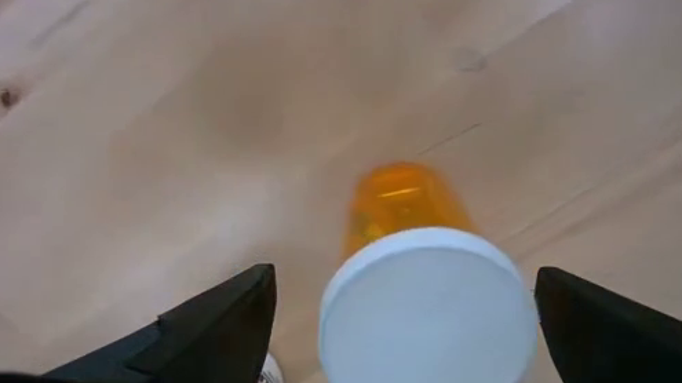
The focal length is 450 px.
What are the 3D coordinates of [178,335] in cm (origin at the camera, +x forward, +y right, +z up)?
(7.0, -2.5, -2.2)

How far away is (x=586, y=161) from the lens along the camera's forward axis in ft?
0.464

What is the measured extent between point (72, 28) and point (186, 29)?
0.033 m

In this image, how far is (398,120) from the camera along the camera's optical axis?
14.0 cm

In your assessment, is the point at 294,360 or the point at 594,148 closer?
the point at 594,148

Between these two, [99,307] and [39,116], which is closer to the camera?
[39,116]

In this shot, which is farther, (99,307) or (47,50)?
(99,307)

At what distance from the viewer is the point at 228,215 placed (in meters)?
0.153

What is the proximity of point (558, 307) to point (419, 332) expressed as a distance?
32 mm

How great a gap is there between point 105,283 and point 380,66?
12.2cm

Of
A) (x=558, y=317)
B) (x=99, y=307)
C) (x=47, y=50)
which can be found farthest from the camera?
(x=99, y=307)

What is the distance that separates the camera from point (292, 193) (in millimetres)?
150

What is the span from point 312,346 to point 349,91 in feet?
0.316

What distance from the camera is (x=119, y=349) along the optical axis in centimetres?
6.6

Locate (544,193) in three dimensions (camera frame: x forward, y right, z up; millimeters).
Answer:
(146, 69, -1)

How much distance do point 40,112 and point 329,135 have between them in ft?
0.292

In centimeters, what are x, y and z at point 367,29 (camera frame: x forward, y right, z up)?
(13.2, 0.8, 4.7)

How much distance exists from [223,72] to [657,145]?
14.0 cm

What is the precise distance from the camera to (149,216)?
15.5 cm

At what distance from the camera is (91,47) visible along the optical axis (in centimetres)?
13.8

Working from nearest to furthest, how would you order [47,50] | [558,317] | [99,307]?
[558,317], [47,50], [99,307]

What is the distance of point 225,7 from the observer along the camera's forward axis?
13.2 centimetres

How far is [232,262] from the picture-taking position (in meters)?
0.159
